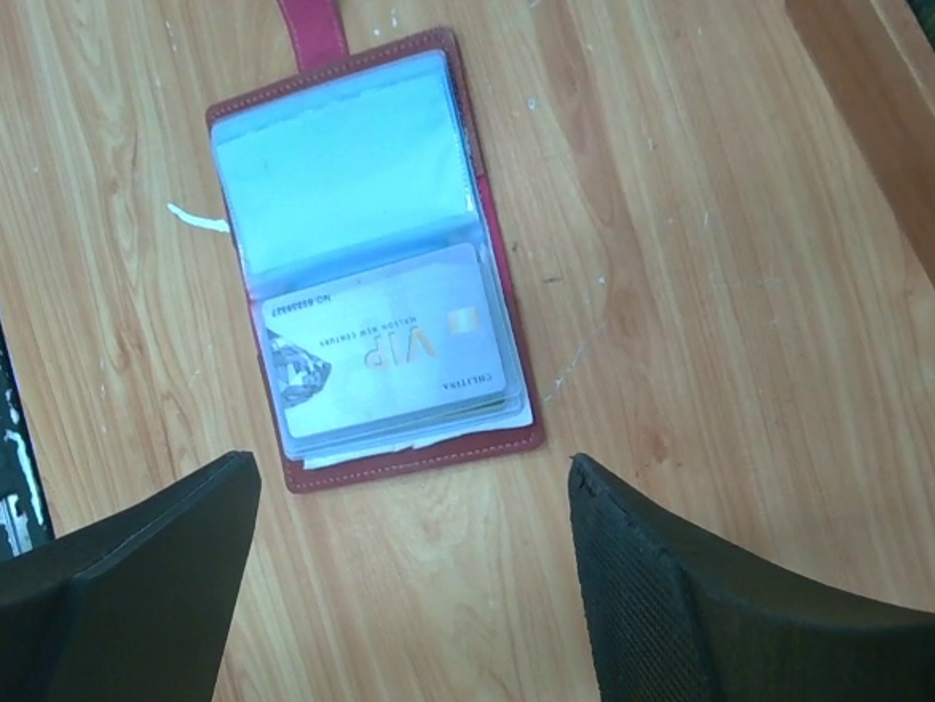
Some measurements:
Q: Is the card holder at (x=347, y=150) inside 2.8 inches of the manipulator's finger tips? Answer yes or no.
A: No
